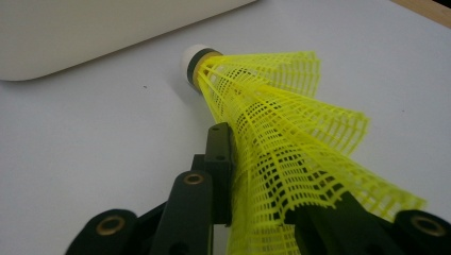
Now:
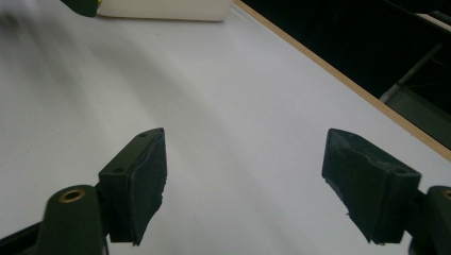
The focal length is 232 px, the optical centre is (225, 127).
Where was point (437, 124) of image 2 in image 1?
out of view
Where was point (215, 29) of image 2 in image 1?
[256, 24]
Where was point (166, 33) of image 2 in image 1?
[163, 78]
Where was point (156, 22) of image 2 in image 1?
[141, 54]
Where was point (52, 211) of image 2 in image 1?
on the gripper
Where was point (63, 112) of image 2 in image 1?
out of view
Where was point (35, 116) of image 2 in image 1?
out of view
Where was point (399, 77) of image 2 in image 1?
out of view
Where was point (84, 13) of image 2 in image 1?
moved
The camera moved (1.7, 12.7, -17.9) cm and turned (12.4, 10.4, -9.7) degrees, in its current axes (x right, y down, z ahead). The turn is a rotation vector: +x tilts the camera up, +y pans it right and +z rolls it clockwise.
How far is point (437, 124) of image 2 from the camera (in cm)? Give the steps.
Match in image 1: out of view, so can't triangulate
Estimated depth ≈ 134.6 cm
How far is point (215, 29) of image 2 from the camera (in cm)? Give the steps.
Match in image 1: (256, 24)
Lens distortion: small
Corrected for the turn = (256, 24) rotated by (-12.4, -10.4, 9.7) degrees = (225, 83)
Disparity in y = 83 − 29 = 54 px
Pixels from centre = 83 − 127 = -44 px
Depth = (focal length × move down − pixels from centre × move ahead) ÷ disparity = (232 × 12.7 − (-44) × (-17.9)) ÷ 54 = (2946.4 − 787.6) ÷ 54 = 2158.8 ÷ 54 = 40.0 cm
